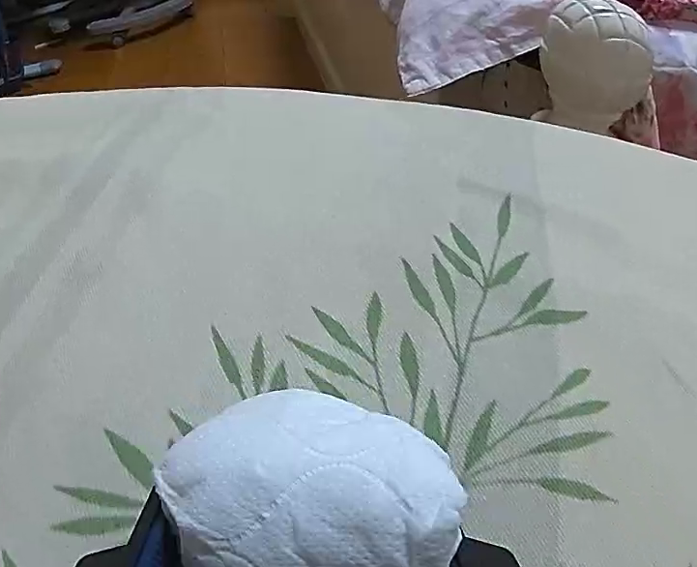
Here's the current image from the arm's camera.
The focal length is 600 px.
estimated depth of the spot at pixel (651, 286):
7 inches.
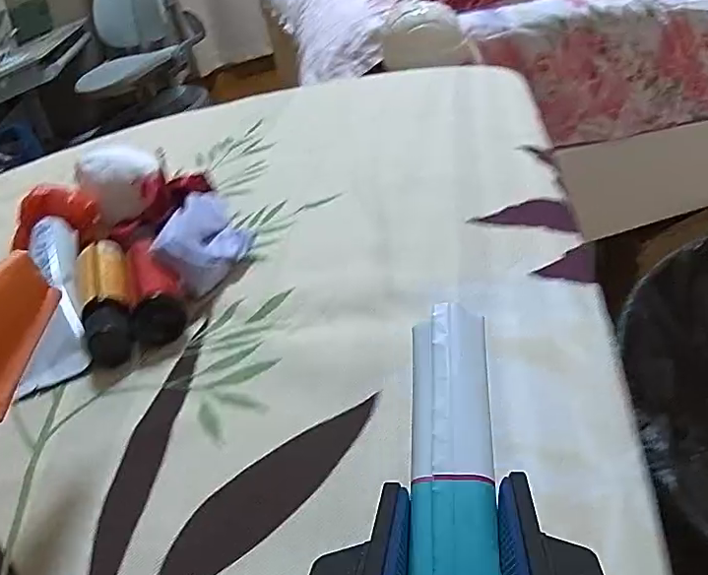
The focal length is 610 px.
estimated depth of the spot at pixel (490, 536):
4 inches.
